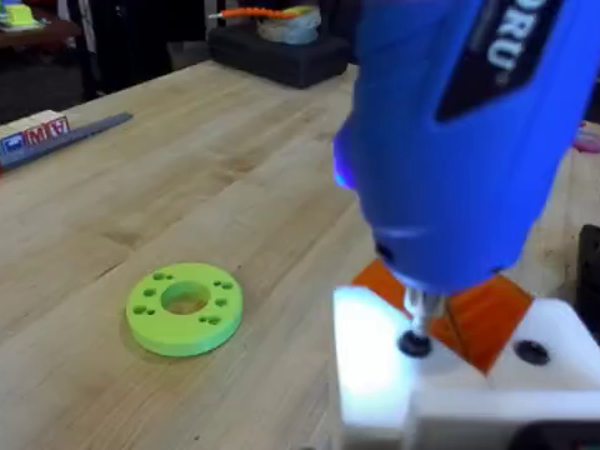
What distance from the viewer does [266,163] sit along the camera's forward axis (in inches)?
23.44

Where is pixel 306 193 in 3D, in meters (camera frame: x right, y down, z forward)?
(0.008, -0.038, 0.542)

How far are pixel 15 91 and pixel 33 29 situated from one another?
1645 millimetres

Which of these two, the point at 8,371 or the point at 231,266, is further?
the point at 231,266

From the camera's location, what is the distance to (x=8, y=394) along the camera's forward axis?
12.09 inches

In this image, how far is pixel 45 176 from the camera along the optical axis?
0.53 m

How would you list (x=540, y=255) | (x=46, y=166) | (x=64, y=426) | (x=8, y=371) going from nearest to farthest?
(x=64, y=426)
(x=8, y=371)
(x=540, y=255)
(x=46, y=166)

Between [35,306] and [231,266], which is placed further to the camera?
[231,266]

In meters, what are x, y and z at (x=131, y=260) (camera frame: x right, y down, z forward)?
(-0.154, 0.033, 0.423)

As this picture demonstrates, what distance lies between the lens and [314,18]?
0.87 meters

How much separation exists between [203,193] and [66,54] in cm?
320.4

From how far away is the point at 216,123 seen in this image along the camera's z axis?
685 millimetres

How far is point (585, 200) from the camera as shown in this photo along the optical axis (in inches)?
22.94

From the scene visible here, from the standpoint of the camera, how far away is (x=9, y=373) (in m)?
0.32

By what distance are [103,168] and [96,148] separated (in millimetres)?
56

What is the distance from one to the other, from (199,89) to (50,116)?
263 mm

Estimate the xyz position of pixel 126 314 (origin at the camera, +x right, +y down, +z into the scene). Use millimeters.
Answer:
(-139, 72, 370)

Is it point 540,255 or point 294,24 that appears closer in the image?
point 540,255

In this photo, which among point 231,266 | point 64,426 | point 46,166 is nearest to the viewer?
point 64,426

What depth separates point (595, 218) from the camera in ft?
1.80

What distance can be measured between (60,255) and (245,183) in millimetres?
214

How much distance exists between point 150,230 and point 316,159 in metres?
0.25

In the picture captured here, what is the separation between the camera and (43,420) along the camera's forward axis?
0.965ft
